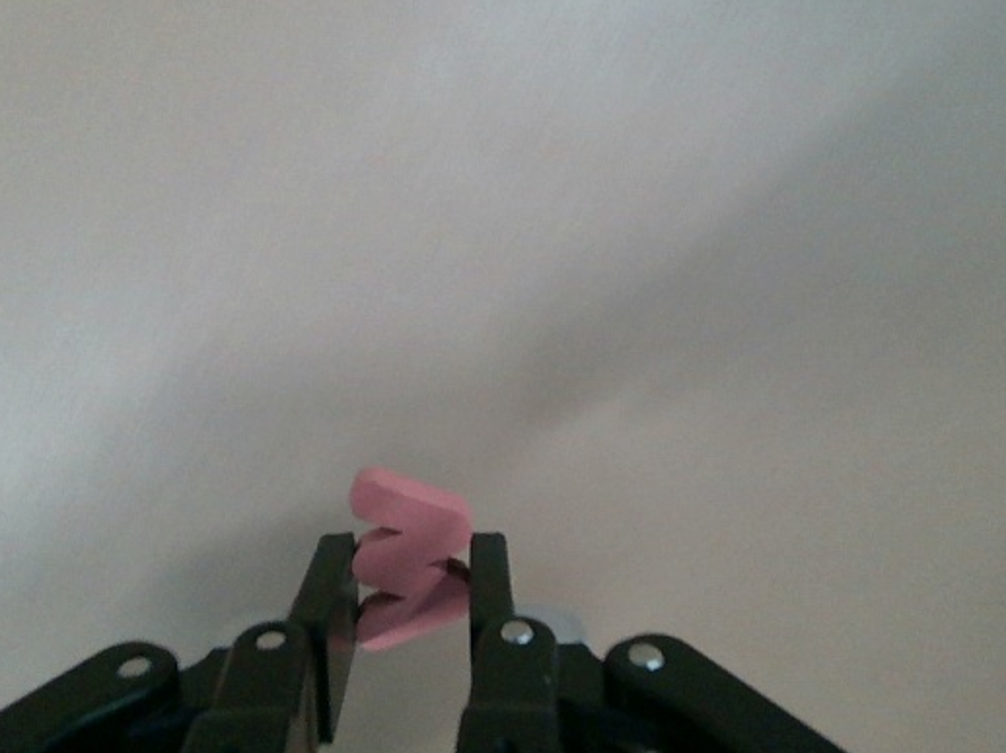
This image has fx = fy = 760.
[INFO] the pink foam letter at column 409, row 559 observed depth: 6in
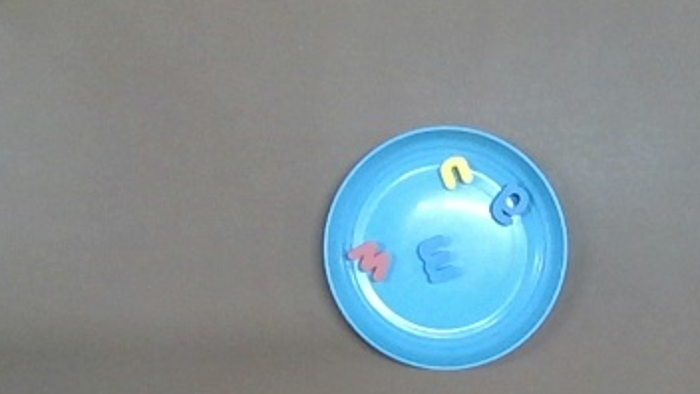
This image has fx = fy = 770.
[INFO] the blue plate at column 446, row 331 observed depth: 25in
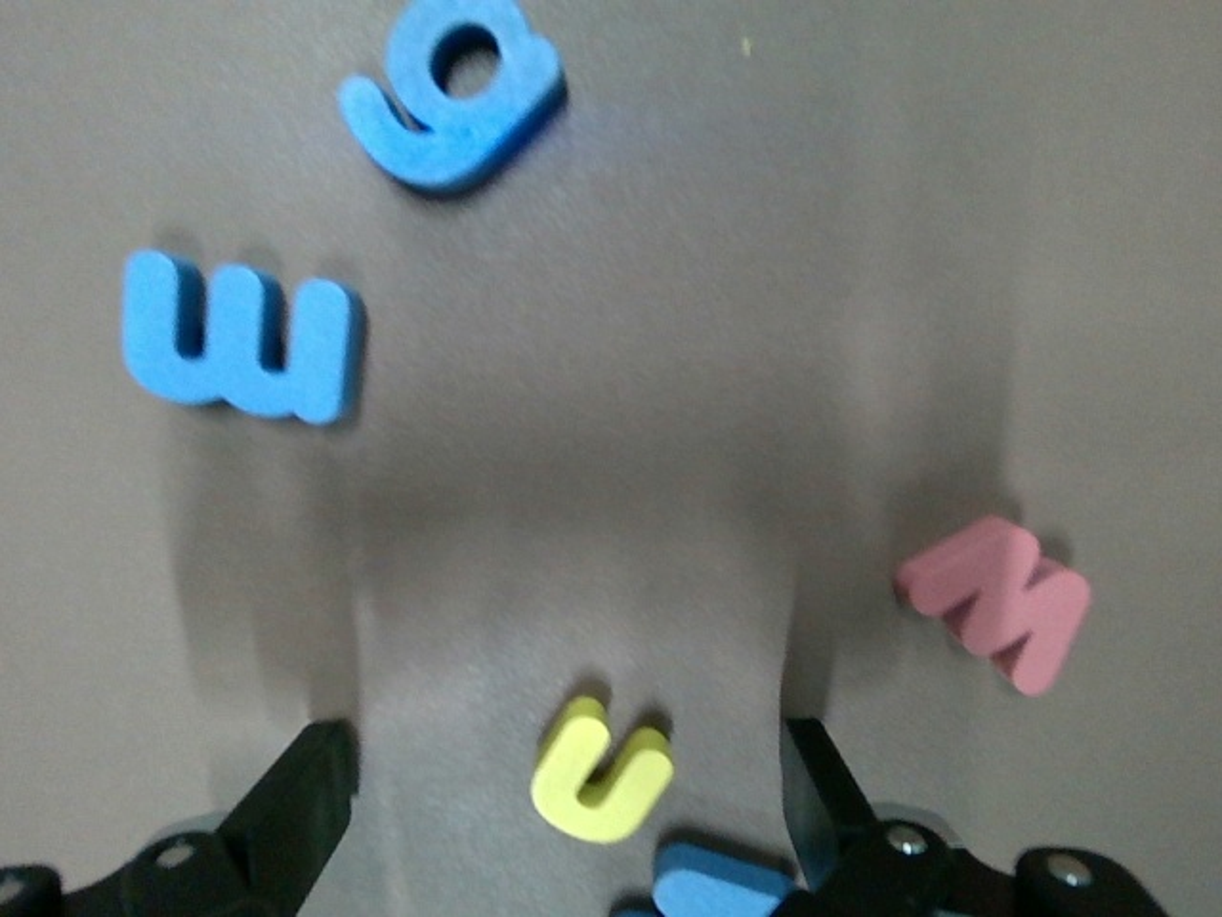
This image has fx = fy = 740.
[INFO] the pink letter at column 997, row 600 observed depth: 5in
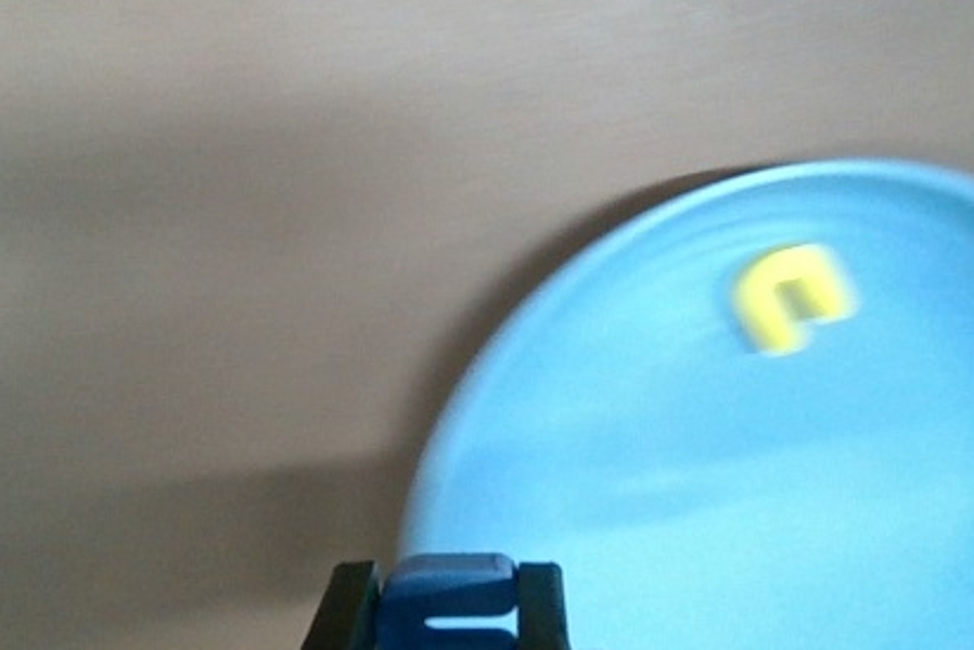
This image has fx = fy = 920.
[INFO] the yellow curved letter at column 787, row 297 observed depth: 9in
